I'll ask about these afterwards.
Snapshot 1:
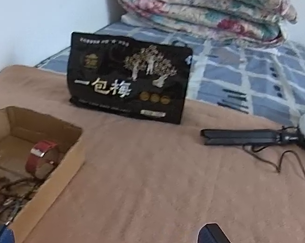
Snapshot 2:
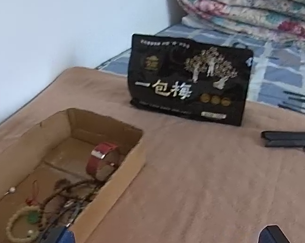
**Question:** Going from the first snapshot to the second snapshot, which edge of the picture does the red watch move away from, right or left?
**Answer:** left

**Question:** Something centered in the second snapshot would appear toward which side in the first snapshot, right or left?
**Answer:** left

